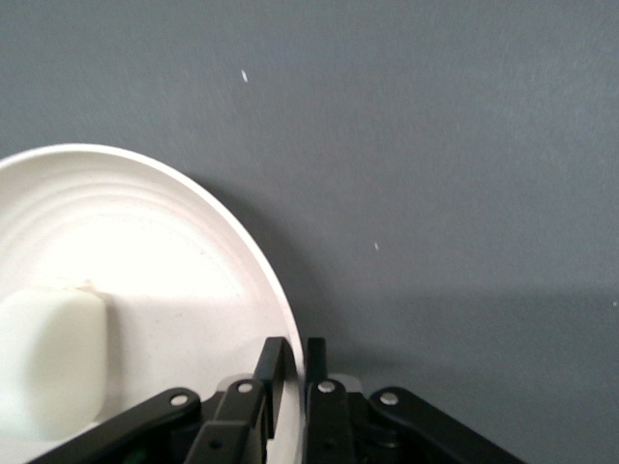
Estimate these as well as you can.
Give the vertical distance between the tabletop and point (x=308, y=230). Approximately 0.0 centimetres
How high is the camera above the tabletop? Approximately 18.0 centimetres
